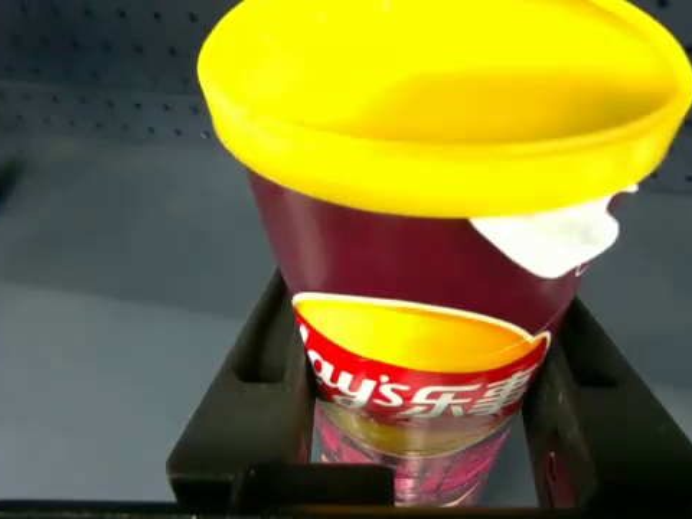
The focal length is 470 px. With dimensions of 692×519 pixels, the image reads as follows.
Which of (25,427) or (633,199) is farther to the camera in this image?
(633,199)

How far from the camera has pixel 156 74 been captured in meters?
0.37

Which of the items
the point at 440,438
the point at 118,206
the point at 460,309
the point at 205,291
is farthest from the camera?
the point at 118,206

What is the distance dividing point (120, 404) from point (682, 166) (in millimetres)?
405

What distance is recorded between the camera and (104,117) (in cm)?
41.5

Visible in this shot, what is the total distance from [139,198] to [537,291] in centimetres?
37.3

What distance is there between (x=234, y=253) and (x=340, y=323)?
28.1cm

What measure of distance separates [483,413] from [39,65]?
0.44 metres

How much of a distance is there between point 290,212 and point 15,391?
308 millimetres

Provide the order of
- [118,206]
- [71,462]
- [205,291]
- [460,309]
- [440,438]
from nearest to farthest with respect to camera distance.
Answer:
[460,309] → [440,438] → [71,462] → [205,291] → [118,206]

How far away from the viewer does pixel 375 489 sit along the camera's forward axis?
64 mm

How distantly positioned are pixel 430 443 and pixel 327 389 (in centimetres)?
2.3

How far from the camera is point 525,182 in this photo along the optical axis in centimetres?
4.9

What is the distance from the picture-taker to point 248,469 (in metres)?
0.07

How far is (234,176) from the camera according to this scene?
389mm

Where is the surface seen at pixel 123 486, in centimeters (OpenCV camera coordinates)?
(-11.5, 11.8, 25.3)

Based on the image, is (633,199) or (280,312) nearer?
(280,312)

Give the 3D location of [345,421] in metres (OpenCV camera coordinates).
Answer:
(0.000, 0.033, 0.096)

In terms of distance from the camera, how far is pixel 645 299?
0.30 metres

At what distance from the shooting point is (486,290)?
0.06 meters

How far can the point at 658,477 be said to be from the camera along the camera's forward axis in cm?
6.2

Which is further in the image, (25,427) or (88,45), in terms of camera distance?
(88,45)

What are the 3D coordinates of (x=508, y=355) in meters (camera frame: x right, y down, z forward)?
(0.026, 0.015, 0.074)
